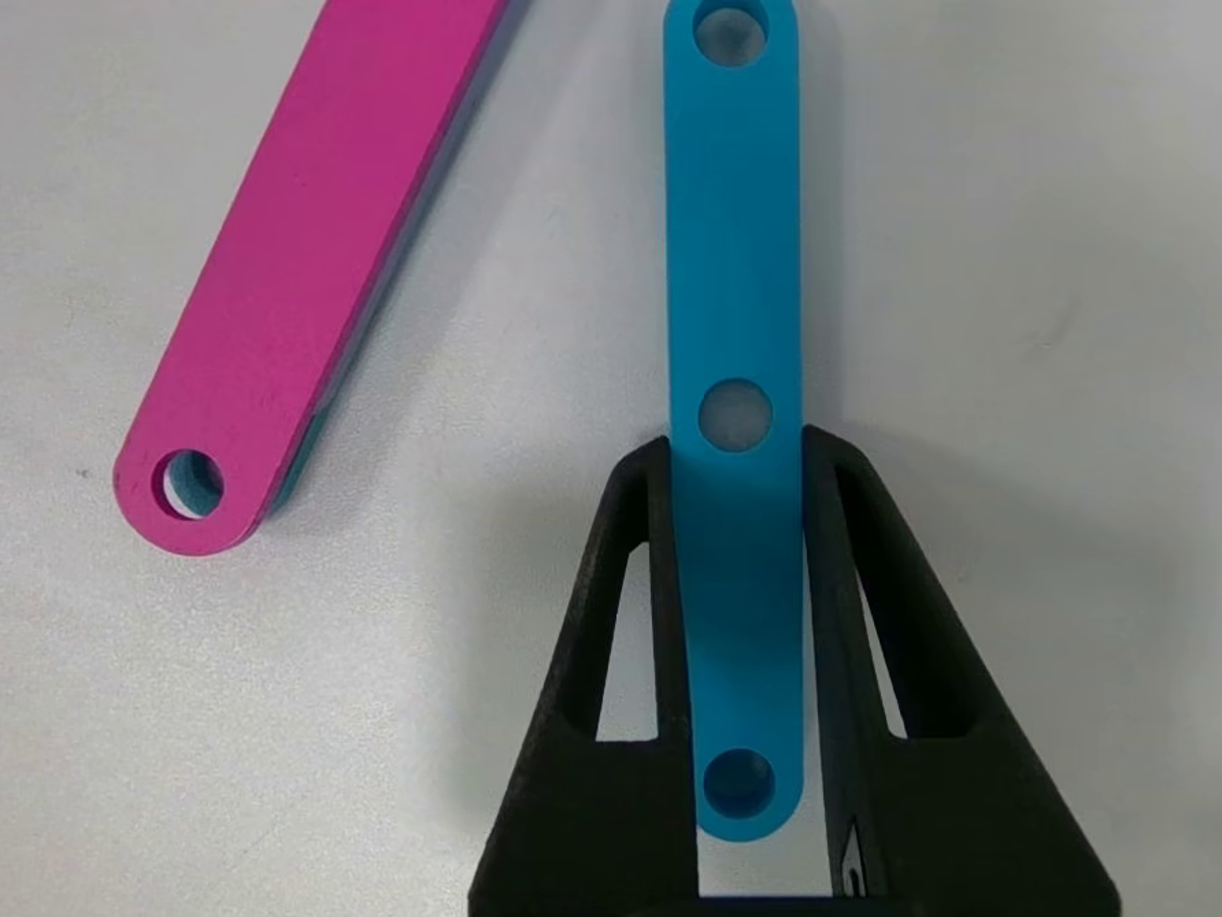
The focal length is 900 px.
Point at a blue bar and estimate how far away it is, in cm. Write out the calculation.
Position in the image: (736, 276)
Edge pixels: (670, 421), (802, 420)
Size in the image = √((802 - 670)² + (421 - 420)²) = 132 px
True size ≈ 1.7 cm
Distance = focal length × true size / size in the image = 900 × 1.7 / 132 = 11.6 cm
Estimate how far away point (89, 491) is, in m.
0.13
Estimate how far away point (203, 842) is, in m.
0.13
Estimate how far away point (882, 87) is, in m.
0.12
